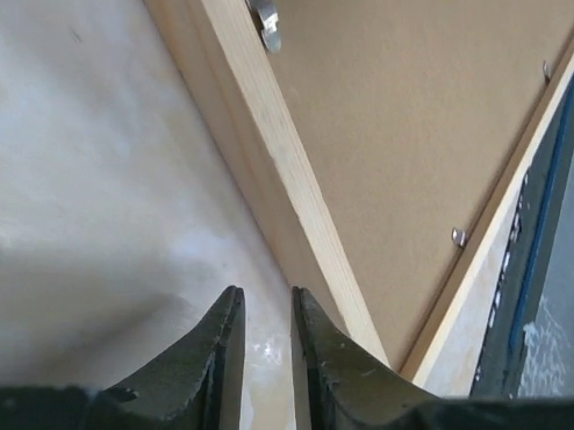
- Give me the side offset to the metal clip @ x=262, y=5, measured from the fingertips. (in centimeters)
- 0.2cm left
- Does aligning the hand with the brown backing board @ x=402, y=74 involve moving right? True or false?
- true
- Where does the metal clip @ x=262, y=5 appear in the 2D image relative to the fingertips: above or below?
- above
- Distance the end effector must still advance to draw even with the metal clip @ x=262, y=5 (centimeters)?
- 7.3cm
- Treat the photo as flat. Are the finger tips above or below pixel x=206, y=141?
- below
